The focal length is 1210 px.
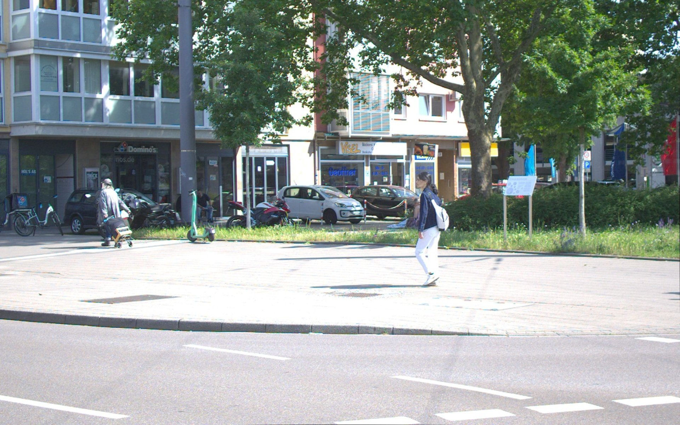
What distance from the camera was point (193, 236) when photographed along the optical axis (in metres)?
28.4

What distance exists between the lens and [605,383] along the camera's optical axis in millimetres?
9155

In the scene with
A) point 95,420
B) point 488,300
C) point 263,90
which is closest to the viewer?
point 95,420

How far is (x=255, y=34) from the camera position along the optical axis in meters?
30.1

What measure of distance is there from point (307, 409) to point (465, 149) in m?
53.5

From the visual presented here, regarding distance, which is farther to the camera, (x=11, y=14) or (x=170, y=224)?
(x=11, y=14)

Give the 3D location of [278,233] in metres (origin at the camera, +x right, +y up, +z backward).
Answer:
(-1.39, -0.58, -28.44)

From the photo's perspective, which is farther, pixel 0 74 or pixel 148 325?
pixel 0 74

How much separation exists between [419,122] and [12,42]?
23.1 m

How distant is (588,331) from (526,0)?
3240cm

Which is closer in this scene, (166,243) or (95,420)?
(95,420)

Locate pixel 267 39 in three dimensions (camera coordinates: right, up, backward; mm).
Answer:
(-1950, 4614, -33465)

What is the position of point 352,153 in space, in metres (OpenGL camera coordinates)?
(0.74, 2.74, -61.73)

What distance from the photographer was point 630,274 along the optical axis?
733 inches

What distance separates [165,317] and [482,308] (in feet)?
13.0

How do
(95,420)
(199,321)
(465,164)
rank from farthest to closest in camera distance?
(465,164)
(199,321)
(95,420)

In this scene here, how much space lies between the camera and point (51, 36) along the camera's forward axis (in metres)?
40.1

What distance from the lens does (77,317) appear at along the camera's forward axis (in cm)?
1386

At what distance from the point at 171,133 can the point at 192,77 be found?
780cm

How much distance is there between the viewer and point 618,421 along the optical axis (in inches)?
298

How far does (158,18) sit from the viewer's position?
111ft

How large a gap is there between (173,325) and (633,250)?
10669mm

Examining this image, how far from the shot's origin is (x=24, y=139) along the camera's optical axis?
40.8 meters
